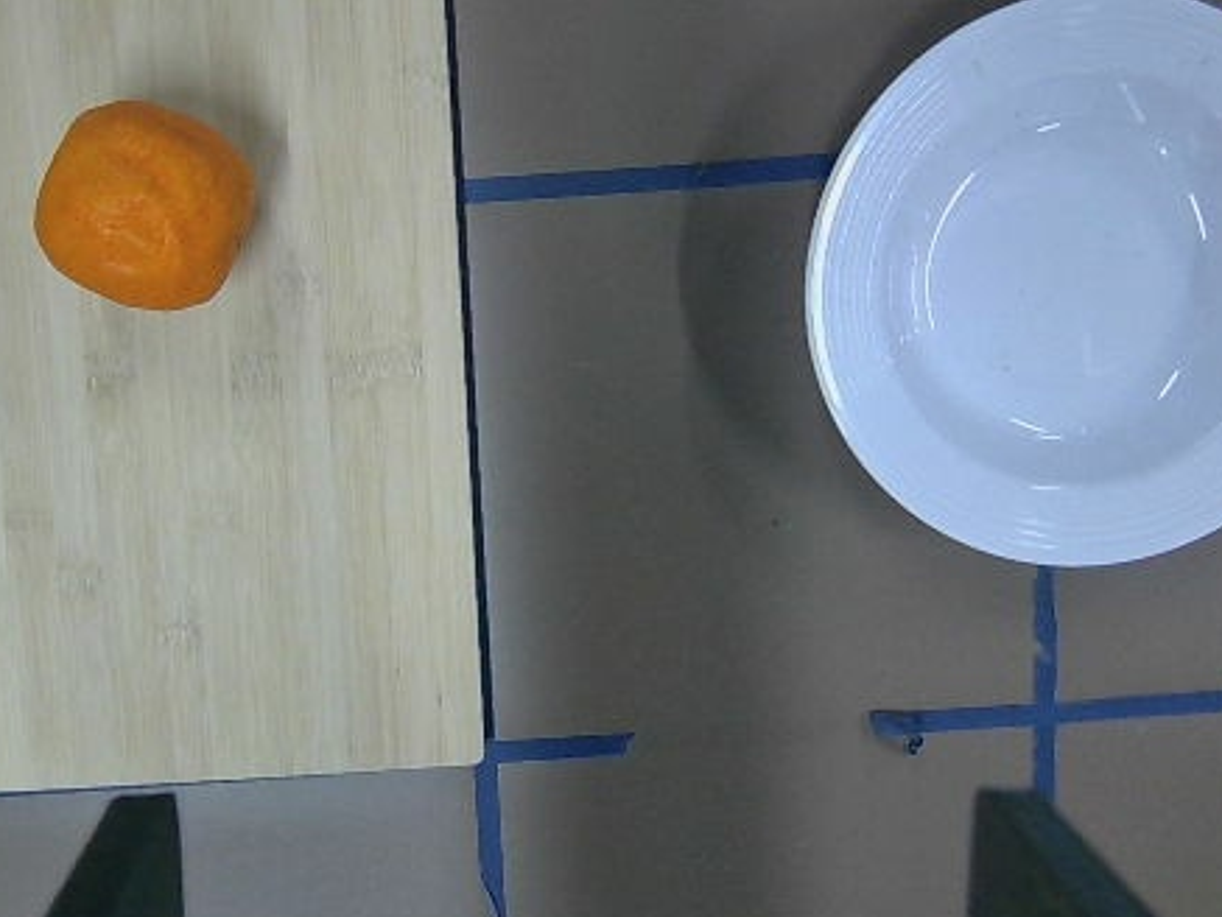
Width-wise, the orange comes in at 7 centimeters.
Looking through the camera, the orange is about 44 centimeters away.
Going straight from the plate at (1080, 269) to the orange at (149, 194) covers 37 centimeters.
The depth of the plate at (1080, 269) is 52 centimeters.
